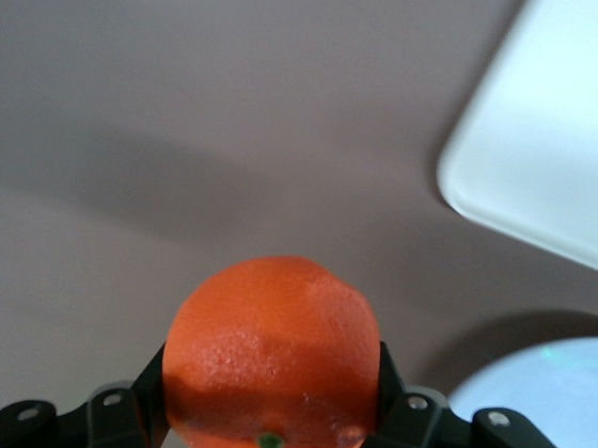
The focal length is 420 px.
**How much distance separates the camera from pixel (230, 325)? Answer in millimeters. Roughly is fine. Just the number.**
117

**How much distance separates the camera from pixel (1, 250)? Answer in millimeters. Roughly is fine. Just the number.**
334

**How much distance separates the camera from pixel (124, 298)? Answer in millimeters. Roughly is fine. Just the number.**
344

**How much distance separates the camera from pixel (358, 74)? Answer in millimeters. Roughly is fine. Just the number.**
259

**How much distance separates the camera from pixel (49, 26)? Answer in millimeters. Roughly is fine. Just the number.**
261

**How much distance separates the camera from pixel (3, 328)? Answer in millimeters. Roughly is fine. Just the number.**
369

